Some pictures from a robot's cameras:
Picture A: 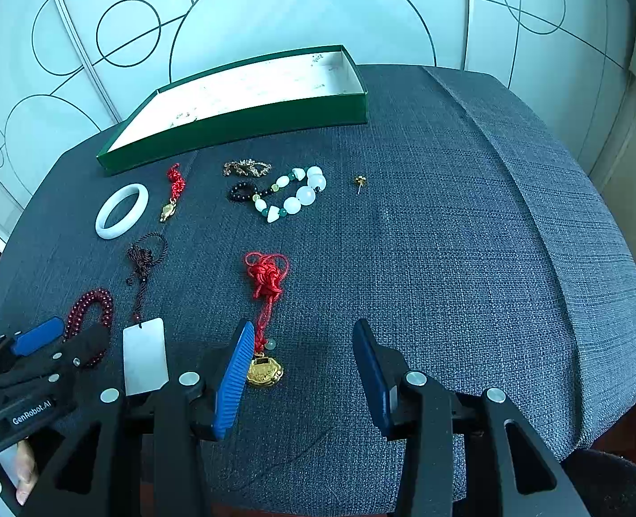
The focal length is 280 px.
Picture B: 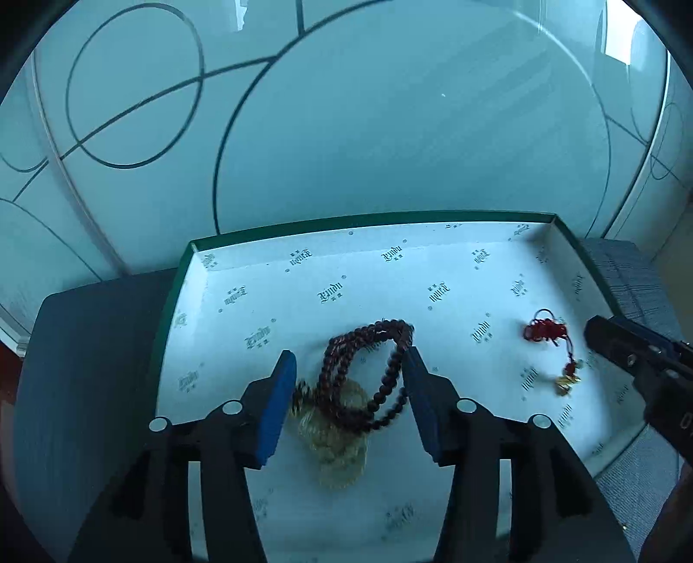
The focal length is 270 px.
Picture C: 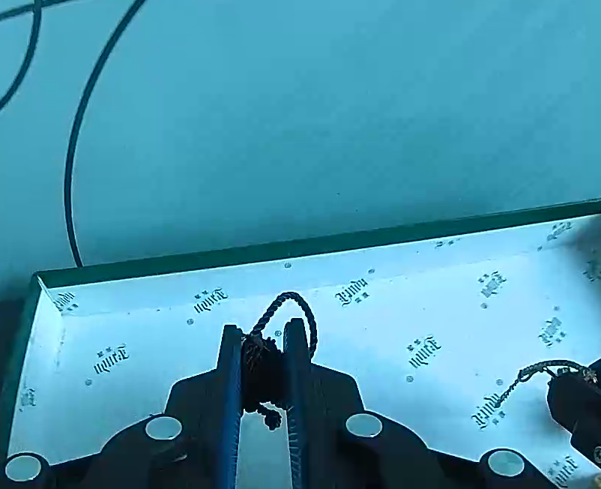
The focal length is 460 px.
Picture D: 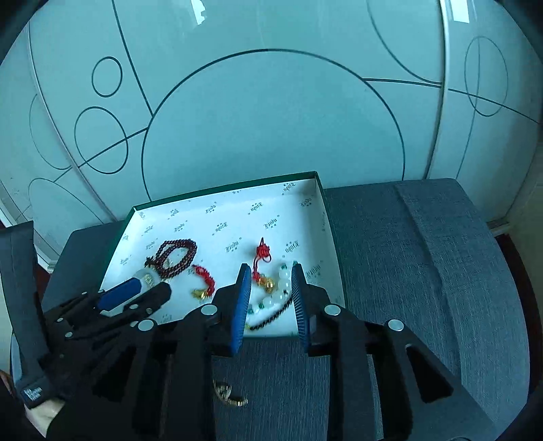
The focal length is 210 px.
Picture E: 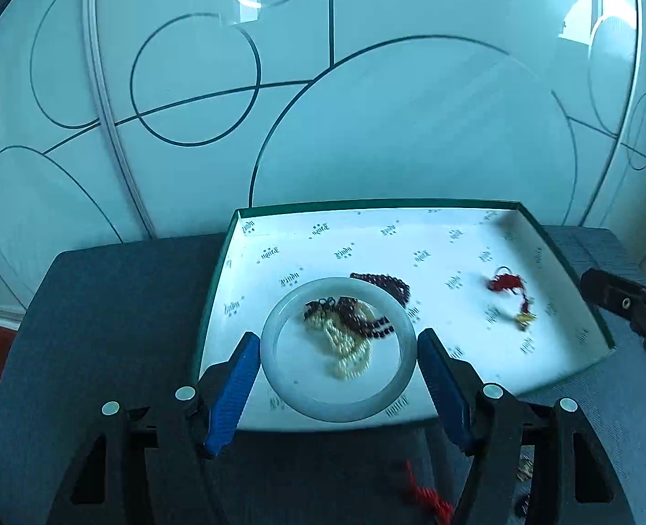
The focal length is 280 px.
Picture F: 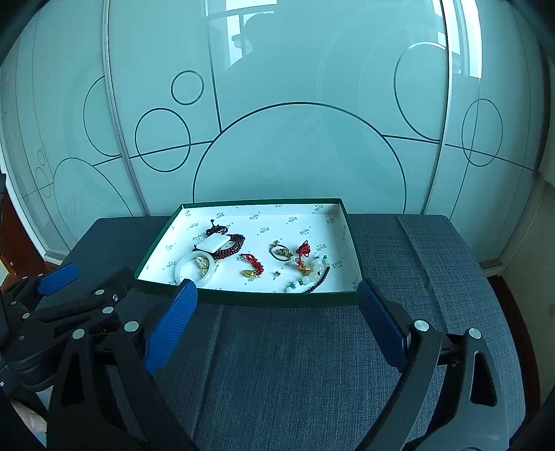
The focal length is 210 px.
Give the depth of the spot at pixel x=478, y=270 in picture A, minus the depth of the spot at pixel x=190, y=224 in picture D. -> -0.156 m
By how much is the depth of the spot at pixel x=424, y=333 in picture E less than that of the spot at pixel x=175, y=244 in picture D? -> 0.171 m
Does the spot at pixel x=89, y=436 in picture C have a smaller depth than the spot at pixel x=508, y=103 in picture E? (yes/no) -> yes
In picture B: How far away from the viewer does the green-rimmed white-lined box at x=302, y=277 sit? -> ~0.195 m
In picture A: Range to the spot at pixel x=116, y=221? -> ~0.225 m
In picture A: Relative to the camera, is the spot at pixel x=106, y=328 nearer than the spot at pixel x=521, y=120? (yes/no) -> yes
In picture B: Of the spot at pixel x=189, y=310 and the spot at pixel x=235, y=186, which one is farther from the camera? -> the spot at pixel x=235, y=186
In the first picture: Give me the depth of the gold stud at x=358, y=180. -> ~0.204 m
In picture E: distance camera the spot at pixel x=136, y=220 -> ~0.331 m
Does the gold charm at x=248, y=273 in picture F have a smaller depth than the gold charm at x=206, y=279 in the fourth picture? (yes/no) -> no
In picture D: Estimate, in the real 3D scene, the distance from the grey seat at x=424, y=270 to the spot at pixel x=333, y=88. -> ~0.258 m
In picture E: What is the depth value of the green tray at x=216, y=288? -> ~0.210 m
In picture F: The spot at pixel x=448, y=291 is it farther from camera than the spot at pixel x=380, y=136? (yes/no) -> no
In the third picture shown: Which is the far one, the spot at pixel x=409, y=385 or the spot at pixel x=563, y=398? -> the spot at pixel x=409, y=385
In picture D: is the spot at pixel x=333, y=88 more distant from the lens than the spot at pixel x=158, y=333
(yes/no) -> yes
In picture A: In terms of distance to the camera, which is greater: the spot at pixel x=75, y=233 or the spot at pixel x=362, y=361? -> the spot at pixel x=75, y=233
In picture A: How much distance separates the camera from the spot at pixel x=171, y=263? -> ~0.186 m
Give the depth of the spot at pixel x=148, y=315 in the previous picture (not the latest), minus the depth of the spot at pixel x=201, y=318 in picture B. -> 0.052 m
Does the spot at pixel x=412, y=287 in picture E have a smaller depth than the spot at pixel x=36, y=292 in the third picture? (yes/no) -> no
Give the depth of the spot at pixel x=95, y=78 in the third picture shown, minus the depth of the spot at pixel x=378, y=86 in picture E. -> -0.051 m
